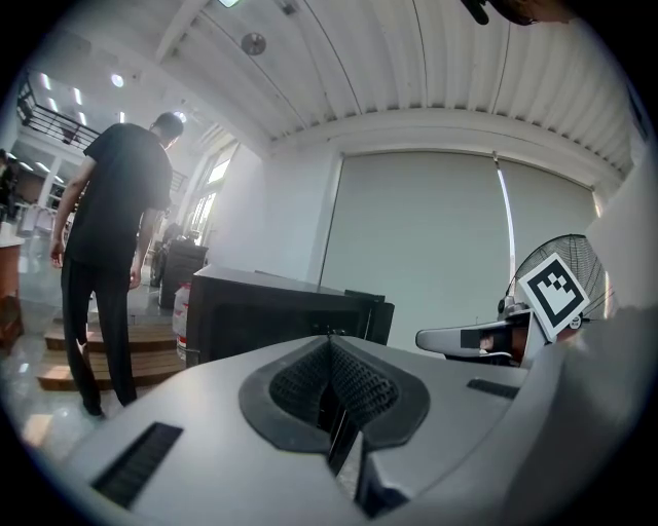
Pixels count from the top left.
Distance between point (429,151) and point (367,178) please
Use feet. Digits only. 2.9
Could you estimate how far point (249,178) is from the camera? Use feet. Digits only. 7.6
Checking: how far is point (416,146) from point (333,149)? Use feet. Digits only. 3.5
